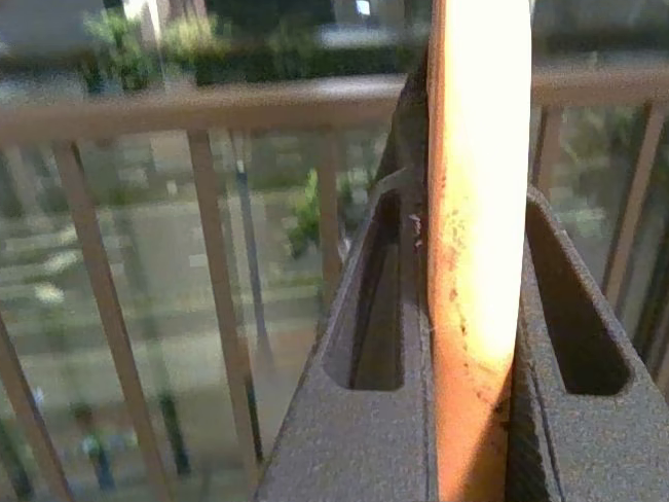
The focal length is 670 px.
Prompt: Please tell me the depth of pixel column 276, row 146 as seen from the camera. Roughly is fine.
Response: 69 cm

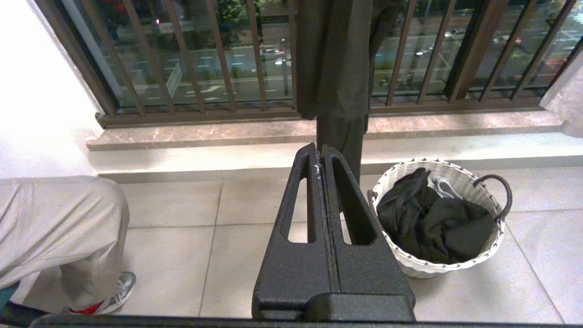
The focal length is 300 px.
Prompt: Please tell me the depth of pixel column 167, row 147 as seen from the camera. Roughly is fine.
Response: 121 cm

